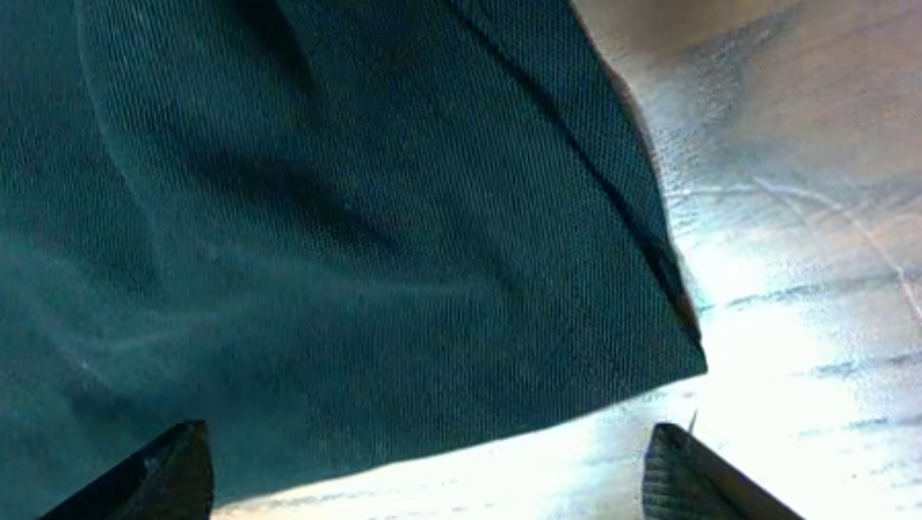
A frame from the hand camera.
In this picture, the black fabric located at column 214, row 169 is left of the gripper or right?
left
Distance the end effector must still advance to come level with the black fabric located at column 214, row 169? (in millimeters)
67mm
